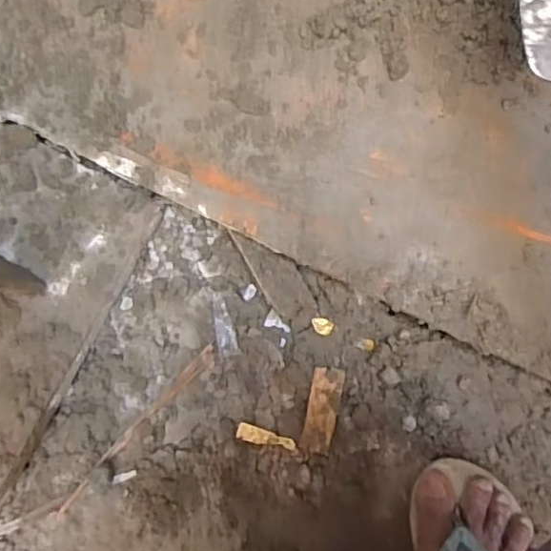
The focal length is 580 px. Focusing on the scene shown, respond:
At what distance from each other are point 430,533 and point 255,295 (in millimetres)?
274

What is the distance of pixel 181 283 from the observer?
602mm

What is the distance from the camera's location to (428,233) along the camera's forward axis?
55.1cm

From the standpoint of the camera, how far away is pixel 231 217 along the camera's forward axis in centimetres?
55.1

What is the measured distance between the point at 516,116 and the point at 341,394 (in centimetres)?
32.3

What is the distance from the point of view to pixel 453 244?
551mm

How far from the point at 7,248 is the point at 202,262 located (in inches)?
7.31

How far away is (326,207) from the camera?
0.55 meters

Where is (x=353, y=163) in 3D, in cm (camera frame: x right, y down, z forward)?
(7.5, -10.9, 55.2)

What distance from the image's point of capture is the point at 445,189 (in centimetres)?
55.2

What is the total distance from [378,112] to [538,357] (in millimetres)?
276

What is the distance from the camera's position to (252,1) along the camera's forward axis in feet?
1.82

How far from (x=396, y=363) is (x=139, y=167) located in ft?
1.05

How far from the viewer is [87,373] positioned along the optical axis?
0.59 meters

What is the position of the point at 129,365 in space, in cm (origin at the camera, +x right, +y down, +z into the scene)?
(-14.3, 8.7, 59.5)

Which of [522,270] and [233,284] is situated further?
[233,284]

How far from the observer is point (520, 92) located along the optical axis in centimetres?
55.2

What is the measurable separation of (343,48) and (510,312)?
0.987ft

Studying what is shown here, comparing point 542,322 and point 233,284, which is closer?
point 542,322

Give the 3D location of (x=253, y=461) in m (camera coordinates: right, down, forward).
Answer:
(-0.021, 0.178, 0.588)
